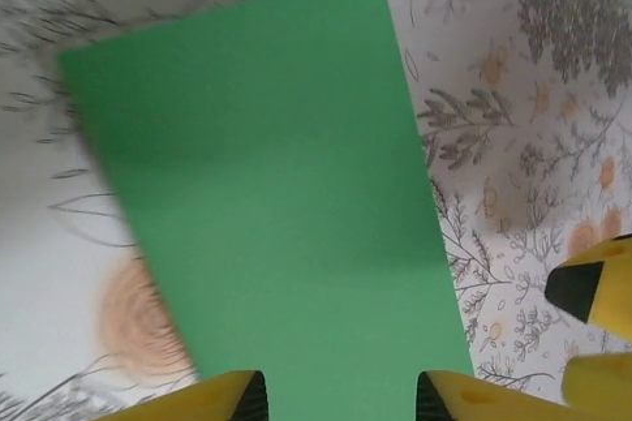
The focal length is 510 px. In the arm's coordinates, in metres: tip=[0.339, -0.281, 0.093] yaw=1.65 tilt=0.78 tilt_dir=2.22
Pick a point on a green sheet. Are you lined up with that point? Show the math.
Green sheet: pixel (252, 132)
Spot straight below the gripper: (182, 314)
Error right in the image ~ 0.019 m
Error up in the image ~ 0.054 m
Image right, in the arm's axes = (cos(yaw), sin(yaw)) = (cos(1.65), sin(1.65)) = (-0.079, 0.997)
Image up, in the arm's axes = (-sin(yaw), cos(yaw)) = (-0.997, -0.079)
Move = error right * image right + error up * image up = 0.019 * (-0.079, 0.997) + 0.054 * (-0.997, -0.079) = (-0.055, 0.015) m
Goal = tip + move = (0.339, -0.281) + (-0.055, 0.015) = (0.284, -0.266) m
Distance to move = sqrt((-0.055)**2 + 0.015**2) = 0.057 m
Lined up (within 0.02 m)? 0.057 >= 0.02, so no
